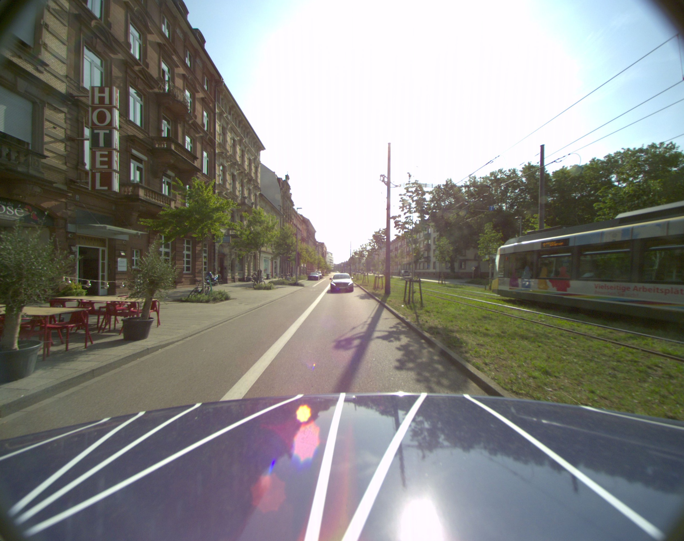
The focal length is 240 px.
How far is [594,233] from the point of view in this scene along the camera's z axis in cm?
833

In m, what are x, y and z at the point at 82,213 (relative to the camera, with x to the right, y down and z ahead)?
(-11.72, -2.68, 10.82)

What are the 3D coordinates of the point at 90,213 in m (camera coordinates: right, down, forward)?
(-11.74, -2.76, 11.14)

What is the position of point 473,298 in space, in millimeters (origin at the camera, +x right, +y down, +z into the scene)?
(8312, 1605, 15377)

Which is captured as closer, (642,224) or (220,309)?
(642,224)

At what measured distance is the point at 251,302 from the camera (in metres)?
12.6

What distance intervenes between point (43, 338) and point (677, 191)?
2584 inches

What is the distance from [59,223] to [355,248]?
141ft

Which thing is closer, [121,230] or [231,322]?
[231,322]

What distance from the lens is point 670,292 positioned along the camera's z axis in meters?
6.19

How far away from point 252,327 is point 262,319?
131 cm

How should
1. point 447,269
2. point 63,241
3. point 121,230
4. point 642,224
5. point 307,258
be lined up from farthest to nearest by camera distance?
point 447,269
point 307,258
point 121,230
point 63,241
point 642,224

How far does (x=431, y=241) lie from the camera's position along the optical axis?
64.6 m

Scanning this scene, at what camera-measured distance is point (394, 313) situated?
29.3ft

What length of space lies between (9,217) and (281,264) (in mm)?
37673

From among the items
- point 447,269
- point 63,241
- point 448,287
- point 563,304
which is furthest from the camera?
point 447,269

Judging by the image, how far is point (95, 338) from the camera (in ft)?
17.9

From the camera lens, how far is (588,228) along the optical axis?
339 inches

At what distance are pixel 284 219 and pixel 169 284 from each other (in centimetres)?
4509

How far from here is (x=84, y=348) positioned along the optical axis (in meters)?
4.96

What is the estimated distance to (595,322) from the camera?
8.38m

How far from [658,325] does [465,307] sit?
5.68 m

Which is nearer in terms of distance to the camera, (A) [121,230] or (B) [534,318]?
(B) [534,318]
